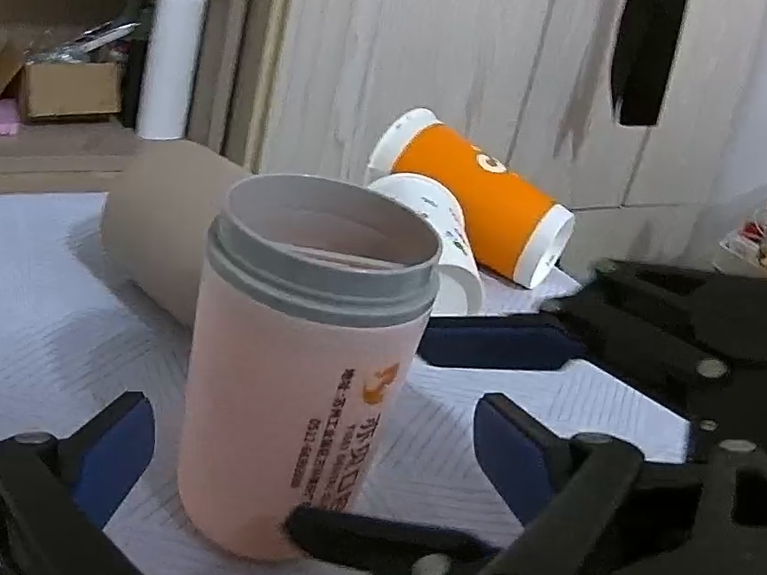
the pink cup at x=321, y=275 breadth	5.6 centimeters
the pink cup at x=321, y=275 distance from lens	14.7 centimeters
